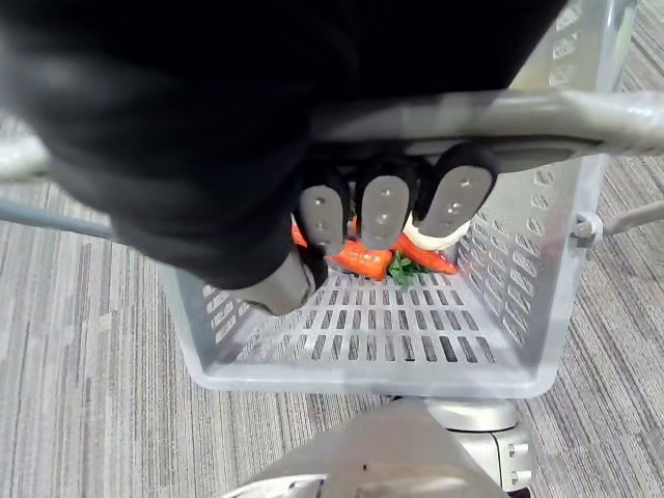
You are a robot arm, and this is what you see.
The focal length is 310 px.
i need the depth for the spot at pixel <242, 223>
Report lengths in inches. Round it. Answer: The distance between the lens and the spot at pixel <242, 223> is 3 in.
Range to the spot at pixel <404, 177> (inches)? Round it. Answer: The camera is separated from the spot at pixel <404, 177> by 3 in.
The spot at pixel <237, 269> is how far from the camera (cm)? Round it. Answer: Seen from the camera, the spot at pixel <237, 269> lies at a depth of 8 cm.
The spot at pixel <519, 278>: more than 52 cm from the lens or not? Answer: No
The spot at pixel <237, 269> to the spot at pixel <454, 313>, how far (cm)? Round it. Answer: The Euclidean distance from the spot at pixel <237, 269> to the spot at pixel <454, 313> measures 27 cm.
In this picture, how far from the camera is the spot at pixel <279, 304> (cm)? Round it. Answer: Looking through the camera, the spot at pixel <279, 304> is about 10 cm away.
